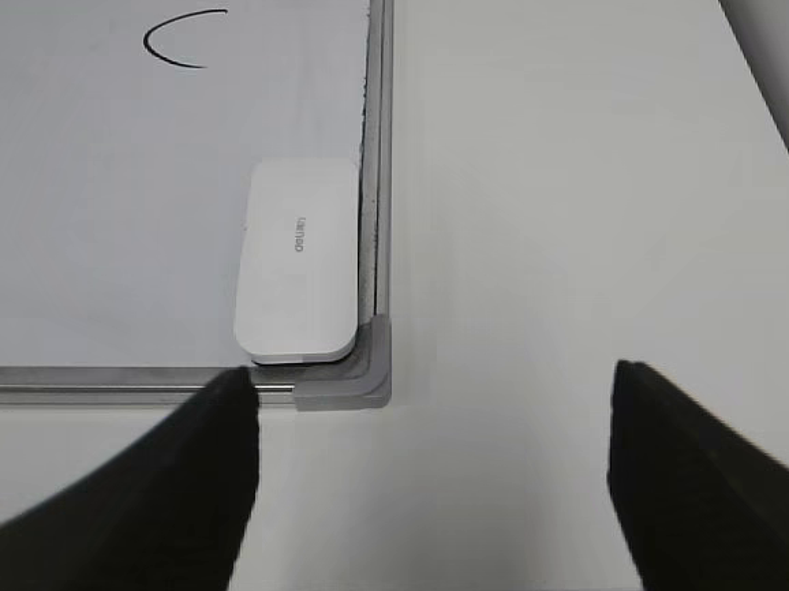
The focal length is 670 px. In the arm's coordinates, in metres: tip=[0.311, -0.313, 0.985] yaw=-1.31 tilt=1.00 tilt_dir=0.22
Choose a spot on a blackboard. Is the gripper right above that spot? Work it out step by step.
Blackboard: pixel (164, 174)
Spot straight below the gripper: (396, 583)
Error right in the picture ≈ -0.147 m
Error up in the picture ≈ 0.233 m
Picture right, in the arm's axes = (cos(yaw), sin(yaw)) = (cos(-1.31), sin(-1.31)) = (0.258, -0.966)
Picture up, in the arm's axes = (-sin(yaw), cos(yaw)) = (0.966, 0.258)
Move = error right × picture right + error up × picture up = -0.147 × (0.258, -0.966) + 0.233 × (0.966, 0.258) = (0.187, 0.202) m
Target = tip + move = (0.311, -0.313) + (0.187, 0.202) = (0.498, -0.111) m
Distance to move = √(0.187² + 0.202²) = 0.275 m
Lined up (within 0.02 m)? 0.275 ≥ 0.02, so no
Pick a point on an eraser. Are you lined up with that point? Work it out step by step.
Eraser: pixel (296, 260)
Spot straight below the gripper: (396, 583)
Error right in the picture ≈ -0.056 m
Error up in the picture ≈ 0.151 m
Picture right, in the arm's axes = (cos(yaw), sin(yaw)) = (cos(-1.31), sin(-1.31)) = (0.258, -0.966)
Picture up, in the arm's axes = (-sin(yaw), cos(yaw)) = (0.966, 0.258)
Move = error right × picture right + error up × picture up = -0.056 × (0.258, -0.966) + 0.151 × (0.966, 0.258) = (0.131, 0.093) m
Target = tip + move = (0.311, -0.313) + (0.131, 0.093) = (0.442, -0.220) m
Distance to move = √(0.131² + 0.093²) = 0.161 m
Lined up (within 0.02 m)? 0.161 ≥ 0.02, so no
